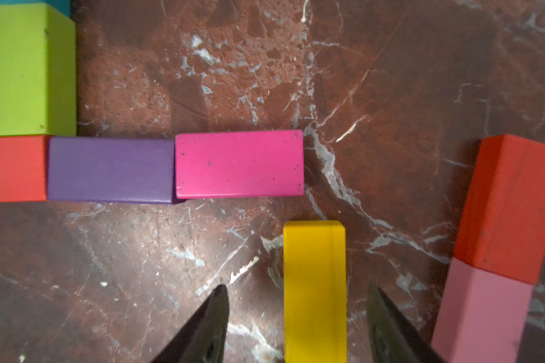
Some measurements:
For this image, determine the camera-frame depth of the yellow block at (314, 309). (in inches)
4.0 inches
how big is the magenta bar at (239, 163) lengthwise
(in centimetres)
6.0 centimetres
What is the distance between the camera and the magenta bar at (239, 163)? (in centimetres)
10.3 centimetres
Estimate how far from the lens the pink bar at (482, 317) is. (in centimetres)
10.0 centimetres
